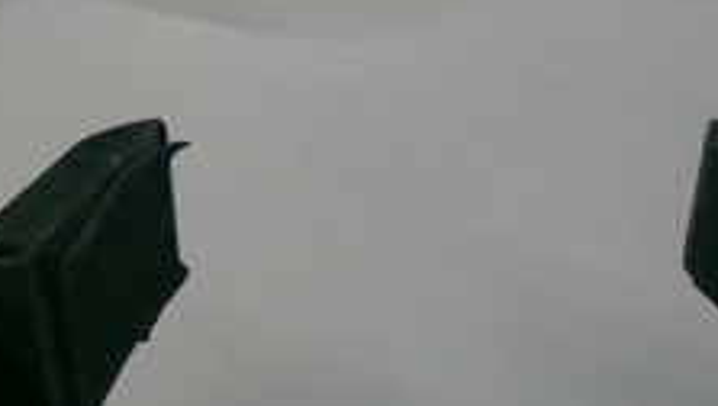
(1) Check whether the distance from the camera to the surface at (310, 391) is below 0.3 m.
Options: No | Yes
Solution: Yes
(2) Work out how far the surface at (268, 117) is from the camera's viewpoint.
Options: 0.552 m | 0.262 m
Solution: 0.262 m
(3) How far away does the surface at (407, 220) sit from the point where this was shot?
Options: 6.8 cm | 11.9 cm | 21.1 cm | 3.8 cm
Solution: 21.1 cm
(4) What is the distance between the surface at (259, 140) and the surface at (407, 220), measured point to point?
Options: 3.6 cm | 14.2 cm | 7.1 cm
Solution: 7.1 cm
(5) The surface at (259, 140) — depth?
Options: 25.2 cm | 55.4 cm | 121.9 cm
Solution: 25.2 cm
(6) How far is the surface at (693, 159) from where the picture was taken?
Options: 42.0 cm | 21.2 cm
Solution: 21.2 cm
